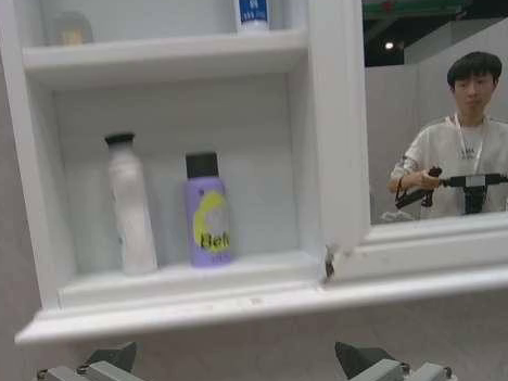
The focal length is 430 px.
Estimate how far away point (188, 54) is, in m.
0.40
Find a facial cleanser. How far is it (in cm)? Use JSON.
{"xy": [131, 208], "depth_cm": 44.4}
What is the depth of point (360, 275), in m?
0.41
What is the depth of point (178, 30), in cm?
48.0
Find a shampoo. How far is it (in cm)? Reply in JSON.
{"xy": [207, 214], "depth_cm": 44.8}
